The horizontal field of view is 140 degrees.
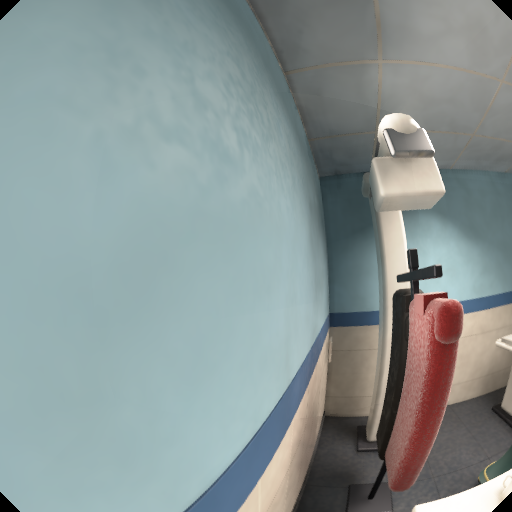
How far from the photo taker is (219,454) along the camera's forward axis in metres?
0.185

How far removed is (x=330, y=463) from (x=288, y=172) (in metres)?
2.207

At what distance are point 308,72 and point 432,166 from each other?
0.995m

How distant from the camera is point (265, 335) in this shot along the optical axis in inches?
14.29

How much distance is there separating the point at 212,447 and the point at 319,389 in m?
1.460

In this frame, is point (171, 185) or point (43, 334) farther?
point (171, 185)

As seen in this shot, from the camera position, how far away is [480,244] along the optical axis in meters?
1.474

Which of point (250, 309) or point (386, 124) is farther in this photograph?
point (386, 124)

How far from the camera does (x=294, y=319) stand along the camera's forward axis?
0.581 meters

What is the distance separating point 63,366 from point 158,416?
0.095 meters

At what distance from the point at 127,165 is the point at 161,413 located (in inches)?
8.02

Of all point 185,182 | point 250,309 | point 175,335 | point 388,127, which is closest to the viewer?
point 175,335

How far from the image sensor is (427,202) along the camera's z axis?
94.6cm

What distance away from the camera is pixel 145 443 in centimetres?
10.4

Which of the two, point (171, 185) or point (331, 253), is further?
point (331, 253)

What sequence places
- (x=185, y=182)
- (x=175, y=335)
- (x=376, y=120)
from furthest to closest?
1. (x=376, y=120)
2. (x=185, y=182)
3. (x=175, y=335)

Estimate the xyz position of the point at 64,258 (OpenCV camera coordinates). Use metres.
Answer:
(-0.110, 0.001, 0.085)

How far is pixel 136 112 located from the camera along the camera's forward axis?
0.421 feet

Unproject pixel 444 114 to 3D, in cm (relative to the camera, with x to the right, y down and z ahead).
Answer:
(165.9, -124.5, 99.3)

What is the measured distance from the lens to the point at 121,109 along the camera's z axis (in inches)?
4.47

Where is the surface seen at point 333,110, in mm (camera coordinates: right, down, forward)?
(628, -1180, 1334)

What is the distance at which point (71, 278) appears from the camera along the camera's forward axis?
8.8 centimetres

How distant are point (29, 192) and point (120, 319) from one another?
0.101m
